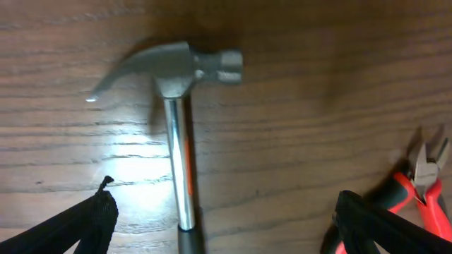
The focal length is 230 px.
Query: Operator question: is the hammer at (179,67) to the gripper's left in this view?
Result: yes
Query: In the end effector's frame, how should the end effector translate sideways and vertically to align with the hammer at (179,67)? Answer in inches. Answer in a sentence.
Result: To center the hammer at (179,67) on the tool axis, the gripper moves 0.7 in left and 2.1 in up.
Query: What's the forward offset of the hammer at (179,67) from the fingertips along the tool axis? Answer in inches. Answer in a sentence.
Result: The fingertips would draw level with the hammer at (179,67) after a forward move of 1.0 in.
